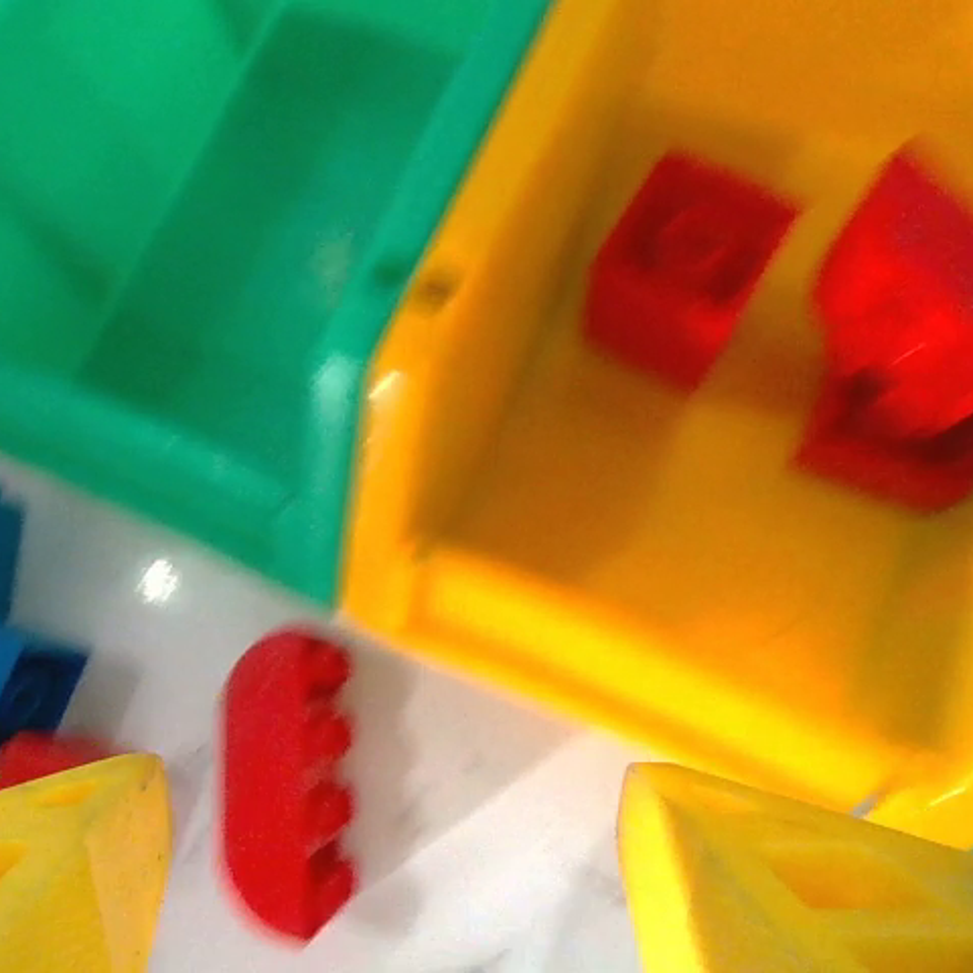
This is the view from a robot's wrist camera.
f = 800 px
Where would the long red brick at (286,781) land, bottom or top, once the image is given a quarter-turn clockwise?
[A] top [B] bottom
[A]
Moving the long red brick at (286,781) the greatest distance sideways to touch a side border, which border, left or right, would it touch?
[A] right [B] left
[A]
